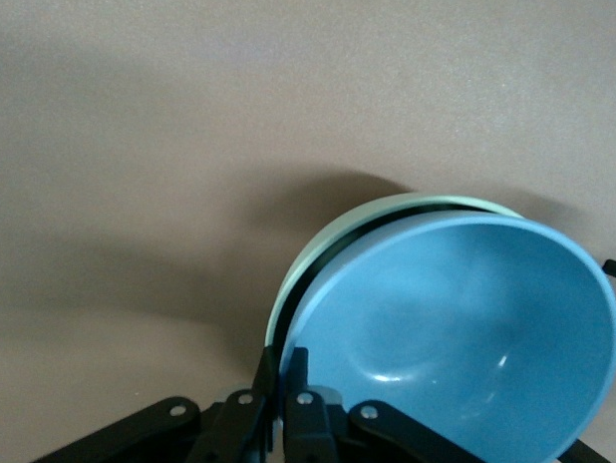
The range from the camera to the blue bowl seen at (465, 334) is 188 mm.
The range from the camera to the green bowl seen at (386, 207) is 157 mm.
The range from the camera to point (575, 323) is 149 mm.
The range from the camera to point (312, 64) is 168 mm.
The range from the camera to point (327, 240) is 152 mm.
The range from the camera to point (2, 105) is 159 mm.
